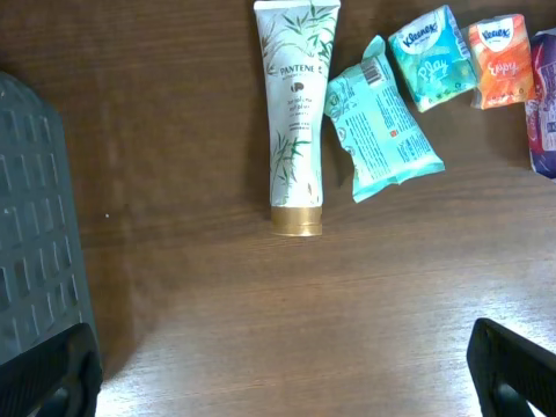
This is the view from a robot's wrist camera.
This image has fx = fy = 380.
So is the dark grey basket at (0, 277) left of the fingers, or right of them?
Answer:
left
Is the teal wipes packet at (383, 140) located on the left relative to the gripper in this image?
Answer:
no
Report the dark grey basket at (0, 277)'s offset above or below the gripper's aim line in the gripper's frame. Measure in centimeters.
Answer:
7.5 down
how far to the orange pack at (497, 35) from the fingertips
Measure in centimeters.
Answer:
35.2
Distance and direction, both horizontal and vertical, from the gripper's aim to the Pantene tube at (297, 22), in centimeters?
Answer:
1.0 right and 7.4 up
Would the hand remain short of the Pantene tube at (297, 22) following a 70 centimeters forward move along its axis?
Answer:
no
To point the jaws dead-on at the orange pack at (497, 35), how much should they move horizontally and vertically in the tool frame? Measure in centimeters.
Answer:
18.6 right and 6.5 up
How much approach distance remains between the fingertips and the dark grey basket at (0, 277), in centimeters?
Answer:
12.7
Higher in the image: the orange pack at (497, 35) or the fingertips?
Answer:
the orange pack at (497, 35)
